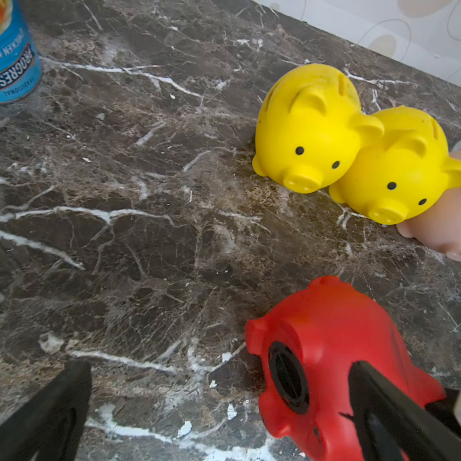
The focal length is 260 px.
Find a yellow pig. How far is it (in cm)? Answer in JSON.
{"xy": [314, 128], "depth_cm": 21.9}
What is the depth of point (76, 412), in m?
0.09
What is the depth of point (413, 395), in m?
0.17
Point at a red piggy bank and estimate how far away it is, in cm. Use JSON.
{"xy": [327, 329], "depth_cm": 16.0}
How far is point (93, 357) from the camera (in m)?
0.20
